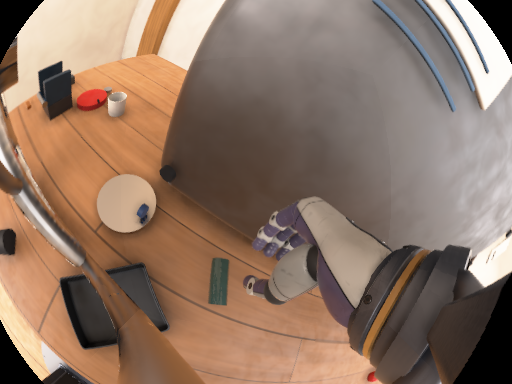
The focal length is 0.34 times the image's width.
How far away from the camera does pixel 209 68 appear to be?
158mm

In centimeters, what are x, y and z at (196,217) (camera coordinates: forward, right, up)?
(35.9, -13.0, -5.6)

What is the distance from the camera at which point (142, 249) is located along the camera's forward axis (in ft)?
0.85

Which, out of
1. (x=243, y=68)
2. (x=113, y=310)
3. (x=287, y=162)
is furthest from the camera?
(x=287, y=162)

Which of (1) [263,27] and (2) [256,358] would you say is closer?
(1) [263,27]

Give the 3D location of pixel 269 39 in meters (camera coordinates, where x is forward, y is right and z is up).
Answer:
(0.123, 0.013, 0.150)

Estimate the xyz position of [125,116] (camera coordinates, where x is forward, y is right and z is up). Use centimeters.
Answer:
(37.2, -38.5, 22.3)

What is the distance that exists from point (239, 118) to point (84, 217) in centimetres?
33.8

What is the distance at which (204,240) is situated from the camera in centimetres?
34.1

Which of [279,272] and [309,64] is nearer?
[279,272]

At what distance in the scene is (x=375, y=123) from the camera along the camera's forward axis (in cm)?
14.5

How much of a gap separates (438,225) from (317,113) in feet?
1.01

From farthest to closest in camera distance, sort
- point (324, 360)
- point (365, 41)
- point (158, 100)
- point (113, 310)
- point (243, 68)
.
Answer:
point (158, 100)
point (324, 360)
point (243, 68)
point (365, 41)
point (113, 310)

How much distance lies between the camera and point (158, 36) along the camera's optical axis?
1.19m

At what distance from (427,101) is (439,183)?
4.92 inches

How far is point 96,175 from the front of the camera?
26.0 centimetres

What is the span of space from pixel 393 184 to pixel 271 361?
0.42 m

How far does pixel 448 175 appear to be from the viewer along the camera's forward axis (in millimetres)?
133

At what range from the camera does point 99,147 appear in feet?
0.95

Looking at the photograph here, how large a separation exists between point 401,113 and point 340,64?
0.08m

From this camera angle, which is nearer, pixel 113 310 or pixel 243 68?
pixel 113 310

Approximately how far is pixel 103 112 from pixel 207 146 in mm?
430

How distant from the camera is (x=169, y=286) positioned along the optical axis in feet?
0.83
